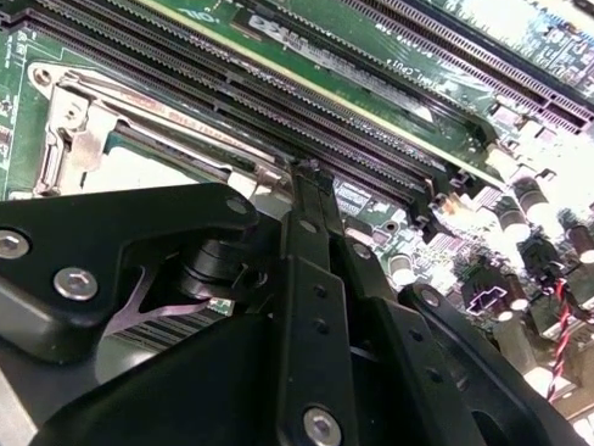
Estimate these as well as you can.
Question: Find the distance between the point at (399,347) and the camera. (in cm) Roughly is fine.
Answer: 9 cm

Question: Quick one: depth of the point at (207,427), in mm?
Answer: 64 mm

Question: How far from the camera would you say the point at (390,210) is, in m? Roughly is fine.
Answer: 0.17 m

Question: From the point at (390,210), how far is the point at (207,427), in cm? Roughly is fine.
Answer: 12 cm

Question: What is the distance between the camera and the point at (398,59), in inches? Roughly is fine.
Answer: 5 in

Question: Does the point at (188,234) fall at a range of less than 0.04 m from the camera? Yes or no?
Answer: No

